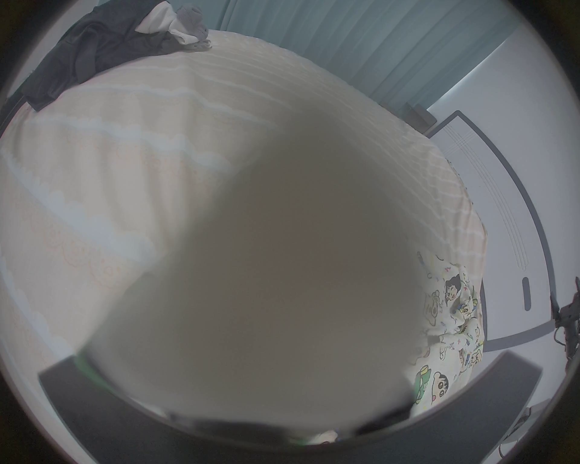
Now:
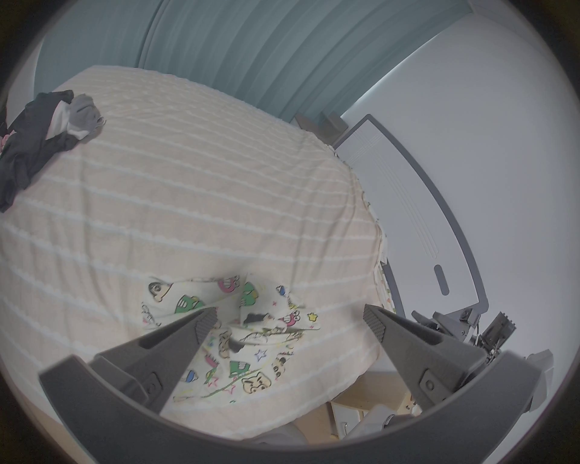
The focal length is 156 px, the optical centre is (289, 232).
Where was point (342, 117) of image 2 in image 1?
[428, 110]
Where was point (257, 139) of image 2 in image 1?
[370, 110]
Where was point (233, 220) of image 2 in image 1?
[396, 177]
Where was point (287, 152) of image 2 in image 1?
[397, 131]
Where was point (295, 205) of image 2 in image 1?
[426, 183]
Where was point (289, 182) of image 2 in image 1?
[413, 160]
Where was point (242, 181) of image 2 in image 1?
[383, 141]
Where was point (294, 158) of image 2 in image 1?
[405, 139]
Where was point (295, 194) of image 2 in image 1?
[422, 173]
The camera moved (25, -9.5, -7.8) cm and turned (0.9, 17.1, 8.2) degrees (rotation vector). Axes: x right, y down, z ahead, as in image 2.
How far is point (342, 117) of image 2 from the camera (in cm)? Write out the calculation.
Same point in image 1: (428, 110)
Lens distortion: too large to triangulate
Depth by eye ≈ 124.7 cm
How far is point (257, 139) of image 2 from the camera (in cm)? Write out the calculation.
Same point in image 1: (370, 110)
Lens distortion: too large to triangulate
Depth by eye ≈ 64.9 cm
